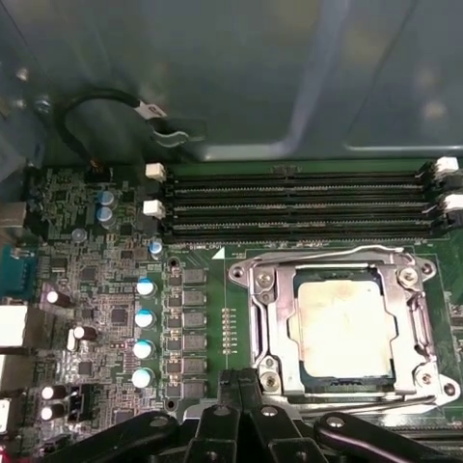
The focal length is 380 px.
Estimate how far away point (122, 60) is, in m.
0.144
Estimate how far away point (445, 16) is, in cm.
12.6
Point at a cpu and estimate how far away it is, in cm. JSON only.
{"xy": [340, 327], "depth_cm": 17.4}
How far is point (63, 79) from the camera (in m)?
0.151
